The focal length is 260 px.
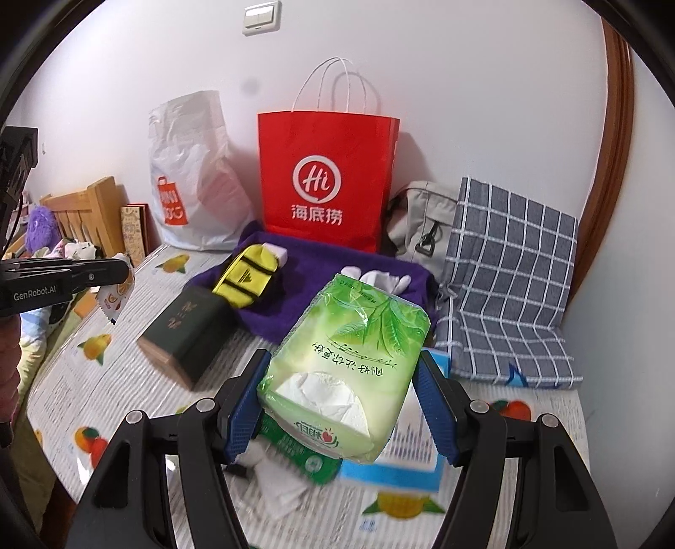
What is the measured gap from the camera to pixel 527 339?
1.136ft

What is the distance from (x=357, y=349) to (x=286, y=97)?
1.792ft

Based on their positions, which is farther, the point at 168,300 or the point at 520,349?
the point at 168,300

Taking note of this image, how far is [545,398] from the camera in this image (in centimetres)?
27.4

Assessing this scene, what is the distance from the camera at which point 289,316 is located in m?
0.38

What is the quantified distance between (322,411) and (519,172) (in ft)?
1.87

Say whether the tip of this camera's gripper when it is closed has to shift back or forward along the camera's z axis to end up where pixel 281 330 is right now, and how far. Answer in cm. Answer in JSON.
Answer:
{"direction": "forward", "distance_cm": 18.9}

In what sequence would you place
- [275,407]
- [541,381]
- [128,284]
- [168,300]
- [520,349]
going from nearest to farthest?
[275,407], [128,284], [541,381], [520,349], [168,300]

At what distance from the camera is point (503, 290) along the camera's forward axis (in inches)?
14.52

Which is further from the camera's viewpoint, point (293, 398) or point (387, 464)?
point (387, 464)

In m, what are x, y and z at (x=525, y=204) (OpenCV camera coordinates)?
(0.295, -0.134, 0.331)

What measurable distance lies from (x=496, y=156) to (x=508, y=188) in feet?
0.25

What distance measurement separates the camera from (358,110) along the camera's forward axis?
42.5 centimetres

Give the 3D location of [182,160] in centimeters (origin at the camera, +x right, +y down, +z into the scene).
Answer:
(-27.8, -21.9, 34.9)

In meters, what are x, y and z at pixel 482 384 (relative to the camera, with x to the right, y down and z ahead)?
(0.192, 0.133, 0.303)

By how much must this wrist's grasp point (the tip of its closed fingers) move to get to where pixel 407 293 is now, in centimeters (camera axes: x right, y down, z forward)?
(9.9, -2.6, 26.5)

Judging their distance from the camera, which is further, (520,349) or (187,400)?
(520,349)

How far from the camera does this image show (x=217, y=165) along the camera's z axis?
40.0cm

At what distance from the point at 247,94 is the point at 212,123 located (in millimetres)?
180

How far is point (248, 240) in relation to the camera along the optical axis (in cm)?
47.3

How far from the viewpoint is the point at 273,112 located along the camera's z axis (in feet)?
1.16

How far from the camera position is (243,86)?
0.42m

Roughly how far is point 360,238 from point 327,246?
0.200ft

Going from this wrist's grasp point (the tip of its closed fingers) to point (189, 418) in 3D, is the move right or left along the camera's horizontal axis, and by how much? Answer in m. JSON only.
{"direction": "left", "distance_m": 0.047}

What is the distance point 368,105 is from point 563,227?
1.403 ft

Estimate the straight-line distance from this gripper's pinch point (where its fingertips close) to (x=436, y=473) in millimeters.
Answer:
152

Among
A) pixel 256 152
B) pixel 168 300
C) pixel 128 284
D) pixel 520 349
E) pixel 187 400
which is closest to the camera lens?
pixel 128 284
